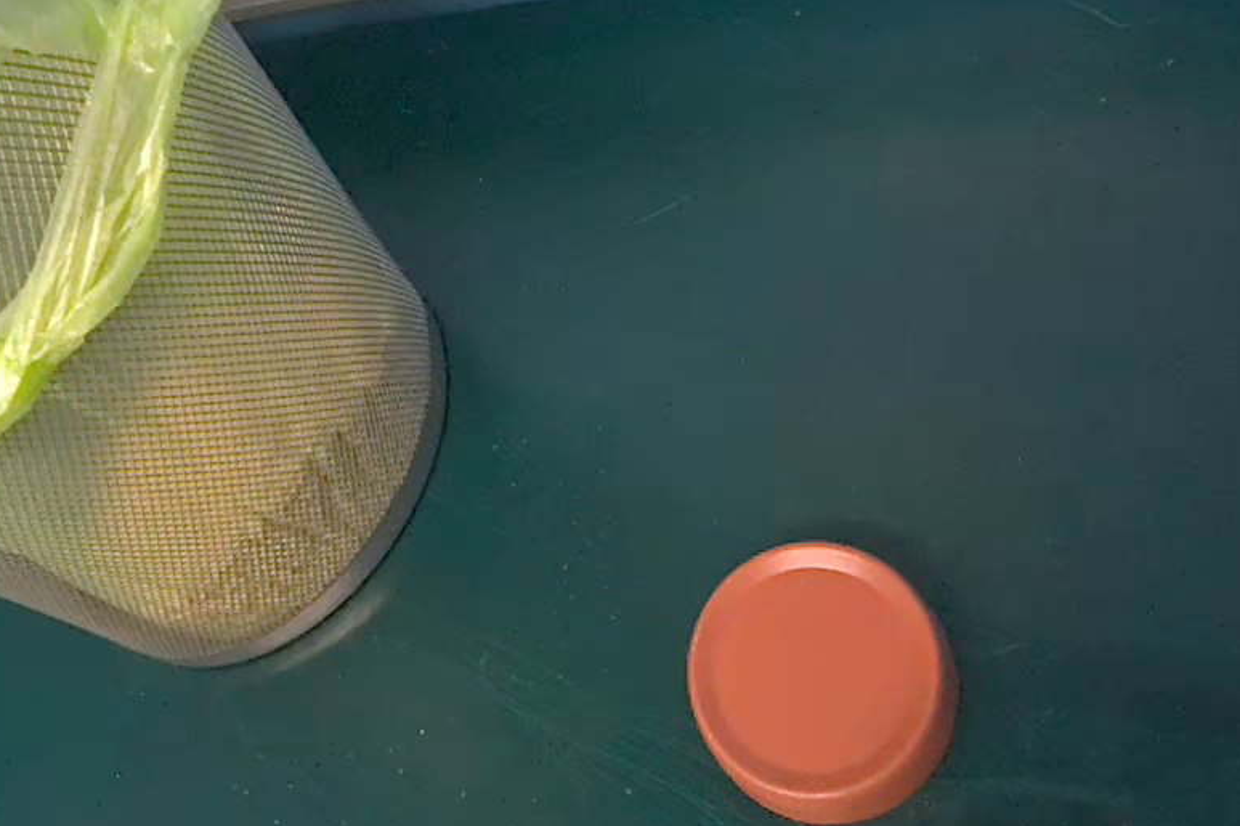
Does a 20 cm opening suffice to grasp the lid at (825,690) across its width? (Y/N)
Y
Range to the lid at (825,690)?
Around 34.8 cm
